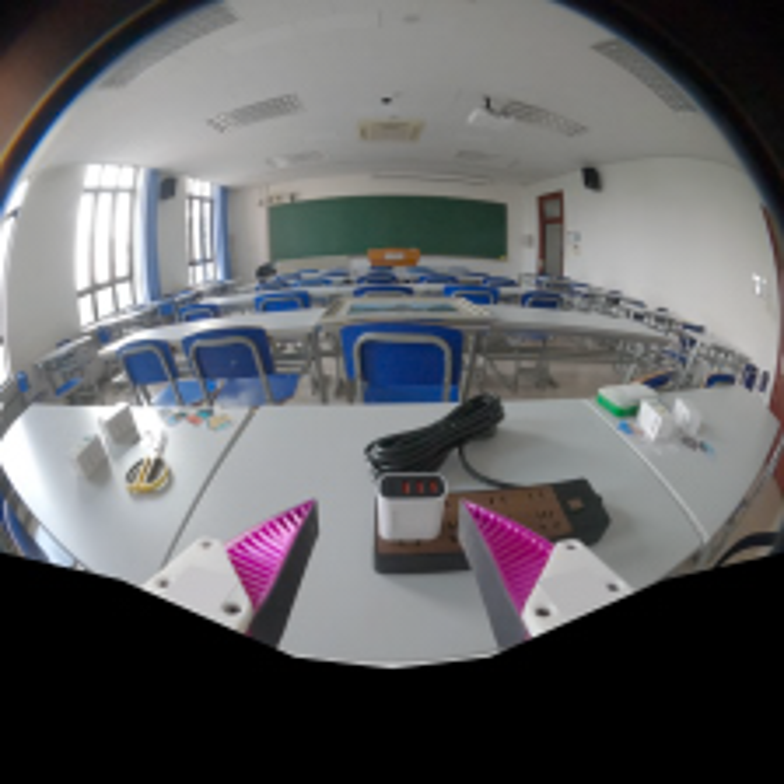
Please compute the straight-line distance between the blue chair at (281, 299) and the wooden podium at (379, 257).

150.7 in

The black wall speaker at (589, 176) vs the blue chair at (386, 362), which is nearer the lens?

the blue chair

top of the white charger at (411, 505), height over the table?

3.2 in

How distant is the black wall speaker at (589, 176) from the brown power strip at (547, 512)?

226.7 in

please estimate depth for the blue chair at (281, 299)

72.5 in

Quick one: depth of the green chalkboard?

240.3 in

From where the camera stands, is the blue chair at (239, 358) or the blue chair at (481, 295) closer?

the blue chair at (239, 358)

